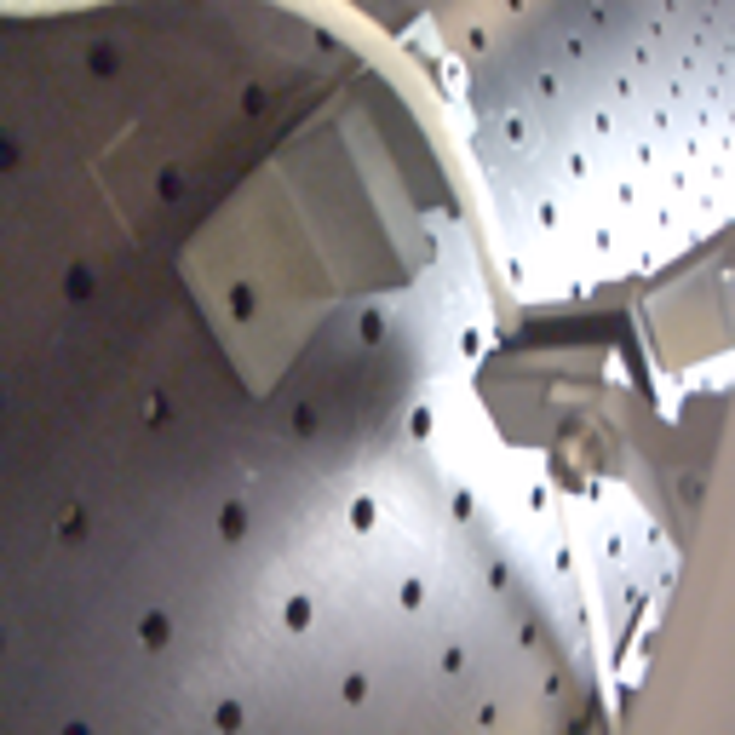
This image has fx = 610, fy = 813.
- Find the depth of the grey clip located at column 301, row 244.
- 13.0 cm
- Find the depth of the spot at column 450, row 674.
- 16.4 cm
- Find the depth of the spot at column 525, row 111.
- 17.7 cm
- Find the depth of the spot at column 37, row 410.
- 10.0 cm
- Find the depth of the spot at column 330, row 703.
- 14.0 cm
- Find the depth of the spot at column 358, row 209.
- 11.7 cm
